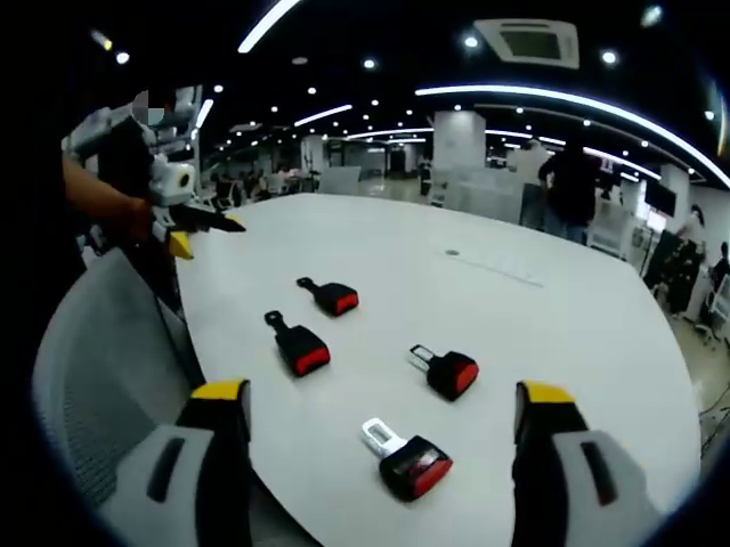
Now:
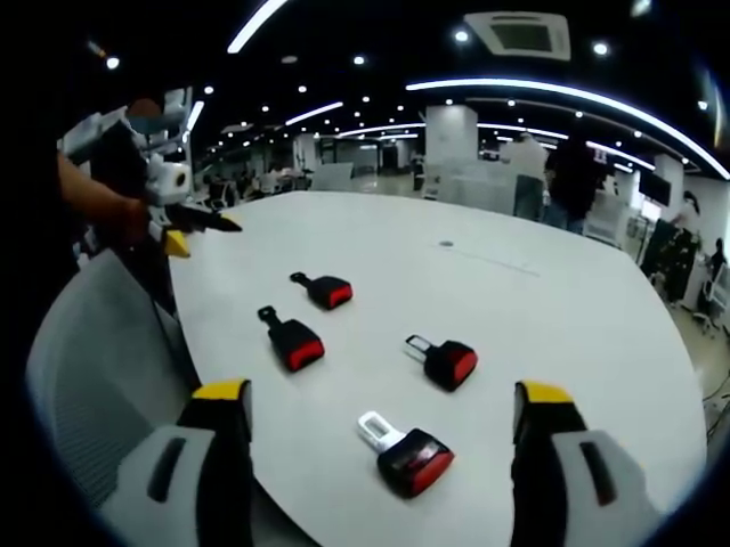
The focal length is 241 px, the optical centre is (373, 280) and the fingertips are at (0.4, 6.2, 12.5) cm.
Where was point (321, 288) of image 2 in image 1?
[327, 295]
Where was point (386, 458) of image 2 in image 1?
[388, 463]
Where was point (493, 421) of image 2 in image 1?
[491, 430]
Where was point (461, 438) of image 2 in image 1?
[460, 446]
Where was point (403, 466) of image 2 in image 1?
[404, 471]
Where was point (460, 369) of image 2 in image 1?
[461, 380]
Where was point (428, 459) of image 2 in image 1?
[428, 465]
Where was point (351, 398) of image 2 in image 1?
[356, 404]
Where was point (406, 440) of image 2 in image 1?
[408, 446]
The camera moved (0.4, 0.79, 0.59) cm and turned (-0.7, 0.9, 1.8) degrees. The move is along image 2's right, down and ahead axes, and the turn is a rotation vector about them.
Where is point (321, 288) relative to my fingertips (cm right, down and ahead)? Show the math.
Match in image 1: (327, 295)
Lens distortion: small
Without the rotation = (327, 295) rotated by (0.7, -0.9, -1.8) degrees = (324, 294)
Disparity in y = 294 - 288 = 6 px, too small to triangulate
Depth by eye: about 36.4 cm
Right of the camera: about -8.0 cm
Down from the camera: about 1.3 cm
From the fingertips = (right, down, depth) - fingertips = (-8.0, 1.3, 36.4) - (0.4, 6.2, 12.5) = (-8.4, -4.9, 23.9) cm
Would the fingertips close on that exact spot? no
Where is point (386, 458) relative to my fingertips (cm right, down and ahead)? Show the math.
Match in image 1: (388, 463)
Lens distortion: too large to triangulate
Depth by eye: about 14.3 cm
Right of the camera: about 0.9 cm
Down from the camera: about 13.3 cm
From the fingertips = (right, down, depth) - fingertips = (0.9, 13.3, 14.3) - (0.4, 6.2, 12.5) = (0.5, 7.1, 1.8) cm
Would the fingertips close on that exact spot? no
